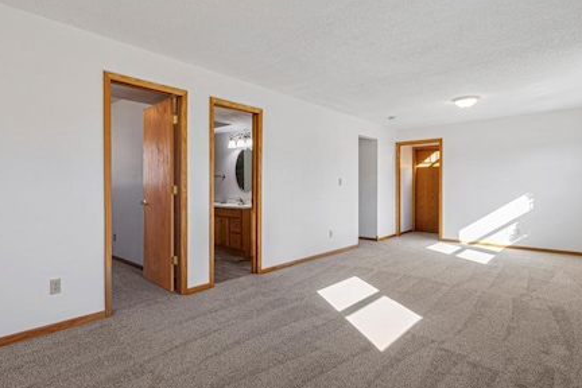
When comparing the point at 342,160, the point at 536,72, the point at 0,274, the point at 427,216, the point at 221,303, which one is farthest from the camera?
the point at 427,216

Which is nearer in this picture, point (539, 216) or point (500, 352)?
point (500, 352)

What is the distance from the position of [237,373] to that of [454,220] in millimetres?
6220

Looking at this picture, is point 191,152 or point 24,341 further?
point 191,152

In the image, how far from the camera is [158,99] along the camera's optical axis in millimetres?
3867

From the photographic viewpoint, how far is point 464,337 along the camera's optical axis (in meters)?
2.65

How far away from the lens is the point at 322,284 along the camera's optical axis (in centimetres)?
395

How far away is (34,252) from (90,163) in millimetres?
809

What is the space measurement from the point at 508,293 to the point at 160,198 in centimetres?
377

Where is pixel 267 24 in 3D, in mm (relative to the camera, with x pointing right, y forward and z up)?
(-204, 2746, 1308)

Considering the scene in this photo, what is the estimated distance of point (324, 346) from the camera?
2410 mm

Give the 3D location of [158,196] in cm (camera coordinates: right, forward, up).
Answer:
(-149, 370, -2)

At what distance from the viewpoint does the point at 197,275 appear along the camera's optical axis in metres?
3.57

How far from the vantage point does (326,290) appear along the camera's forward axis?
12.3 feet

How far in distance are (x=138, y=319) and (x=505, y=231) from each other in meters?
6.41

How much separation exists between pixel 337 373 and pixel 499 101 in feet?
16.3

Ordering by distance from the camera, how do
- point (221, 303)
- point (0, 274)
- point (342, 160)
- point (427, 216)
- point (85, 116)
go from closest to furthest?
point (0, 274) < point (85, 116) < point (221, 303) < point (342, 160) < point (427, 216)

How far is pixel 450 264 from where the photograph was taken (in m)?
5.12

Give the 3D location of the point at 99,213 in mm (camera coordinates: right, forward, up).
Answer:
(-1636, 2751, -166)

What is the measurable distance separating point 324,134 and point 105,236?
3689mm

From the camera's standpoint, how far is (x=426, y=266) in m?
4.99

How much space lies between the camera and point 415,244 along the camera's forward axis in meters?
6.83

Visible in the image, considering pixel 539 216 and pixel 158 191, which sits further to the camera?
pixel 539 216
